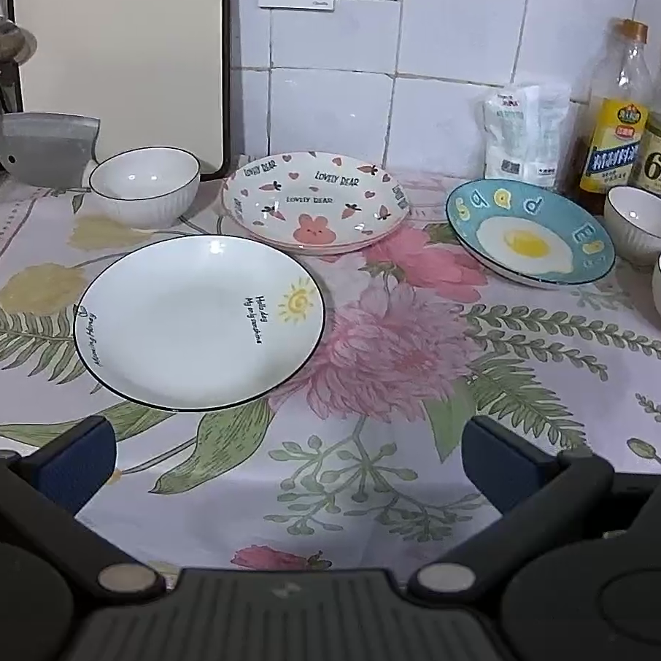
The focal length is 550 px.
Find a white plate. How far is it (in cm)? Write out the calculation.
Position in the image: (200, 322)
Edges: (75, 345), (323, 301)
Apparent size = sqrt((323 - 75)^2 + (345 - 301)^2) = 252 px
Real size ≈ 20.2 cm
Distance = focal length * real size / apparent size = 550 * 20.2 / 252 = 44.1 cm
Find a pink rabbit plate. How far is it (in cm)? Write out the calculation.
Position in the image: (315, 201)
Edges: (222, 203), (410, 203)
Apparent size = 410 - 222 = 188 px
Real size ≈ 19.9 cm
Distance = focal length * real size / apparent size = 550 * 19.9 / 188 = 58.2 cm
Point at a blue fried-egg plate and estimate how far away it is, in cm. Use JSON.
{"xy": [530, 241], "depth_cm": 56.2}
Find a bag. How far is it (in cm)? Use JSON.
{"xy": [525, 136], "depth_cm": 60.0}
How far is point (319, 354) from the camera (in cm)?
44.0
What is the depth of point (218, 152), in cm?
63.2
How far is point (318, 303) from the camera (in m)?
0.446
